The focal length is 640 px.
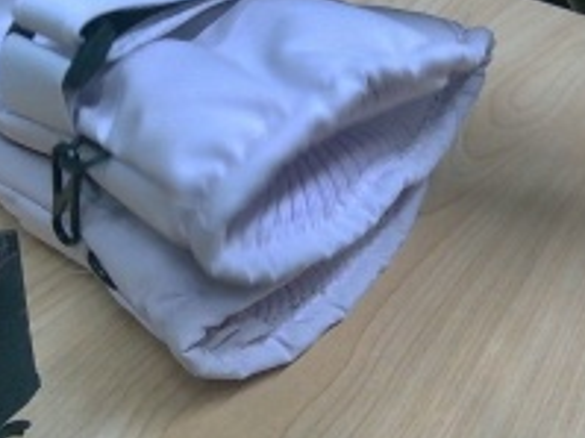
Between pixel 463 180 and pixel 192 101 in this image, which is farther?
pixel 463 180

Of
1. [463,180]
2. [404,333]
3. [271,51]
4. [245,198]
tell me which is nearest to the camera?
[245,198]

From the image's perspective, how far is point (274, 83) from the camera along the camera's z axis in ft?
0.451

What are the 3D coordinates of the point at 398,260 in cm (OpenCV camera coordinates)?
(3.2, 1.2, 19.2)

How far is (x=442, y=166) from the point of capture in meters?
0.236

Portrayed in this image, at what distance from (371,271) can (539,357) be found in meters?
0.049

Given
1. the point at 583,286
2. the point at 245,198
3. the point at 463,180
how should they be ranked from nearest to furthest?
the point at 245,198 < the point at 583,286 < the point at 463,180

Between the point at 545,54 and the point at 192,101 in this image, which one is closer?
the point at 192,101

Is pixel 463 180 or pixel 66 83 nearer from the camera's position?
pixel 66 83

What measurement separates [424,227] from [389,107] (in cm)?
6.5

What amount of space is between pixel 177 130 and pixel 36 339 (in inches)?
2.53

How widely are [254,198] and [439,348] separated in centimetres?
6.9

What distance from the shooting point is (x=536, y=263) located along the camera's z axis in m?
0.199

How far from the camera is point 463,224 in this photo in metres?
0.209

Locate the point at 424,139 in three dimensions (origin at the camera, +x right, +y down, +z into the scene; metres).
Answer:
(0.036, -0.021, 0.175)

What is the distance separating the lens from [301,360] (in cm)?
15.7

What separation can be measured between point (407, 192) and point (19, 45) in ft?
0.358

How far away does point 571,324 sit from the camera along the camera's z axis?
18.0cm

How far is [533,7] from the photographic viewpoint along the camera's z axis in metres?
0.371

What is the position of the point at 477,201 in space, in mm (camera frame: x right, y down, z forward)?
(64, -6, 221)

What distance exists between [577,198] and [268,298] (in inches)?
5.40

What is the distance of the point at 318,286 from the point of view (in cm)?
16.3

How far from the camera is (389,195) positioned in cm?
16.3
